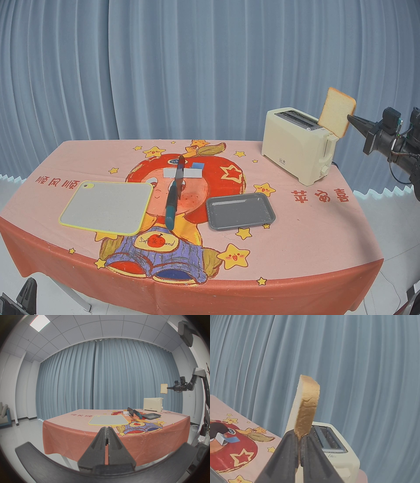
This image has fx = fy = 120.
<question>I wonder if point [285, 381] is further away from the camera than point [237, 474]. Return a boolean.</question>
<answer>True</answer>
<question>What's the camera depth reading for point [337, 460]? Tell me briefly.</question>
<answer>About 22.4 centimetres from the camera.</answer>
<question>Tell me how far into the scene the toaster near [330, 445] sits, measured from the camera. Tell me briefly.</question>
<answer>Maybe 27.0 centimetres.</answer>
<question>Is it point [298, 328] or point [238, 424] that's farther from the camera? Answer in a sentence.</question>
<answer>That's point [298, 328].</answer>
